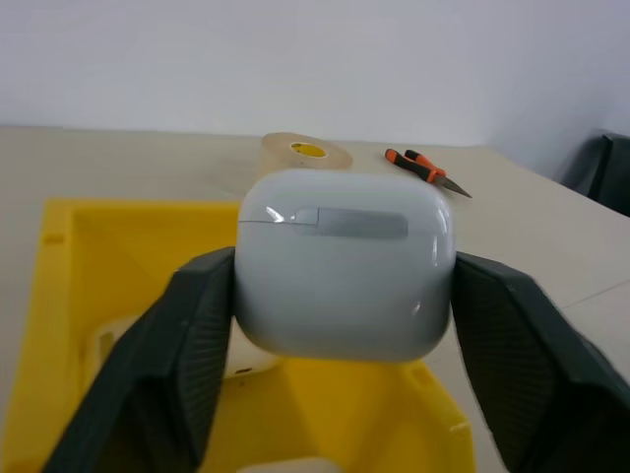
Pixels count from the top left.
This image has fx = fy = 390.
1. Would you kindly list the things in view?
Rounded pale grey object, black gripper fingers, yellow bin with whitish objects inside, roll of tape, orange-and-black-handled hand tool, table
2. Of the spot at column 368, row 222 and the spot at column 585, row 107, is the latter farther from the camera?
yes
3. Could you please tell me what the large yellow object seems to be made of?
Plastic
4. what is distance of the spot @ column 344, row 264 to the camera
A rough figure will do.
9 cm
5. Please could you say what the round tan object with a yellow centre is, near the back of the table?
A roll of tape
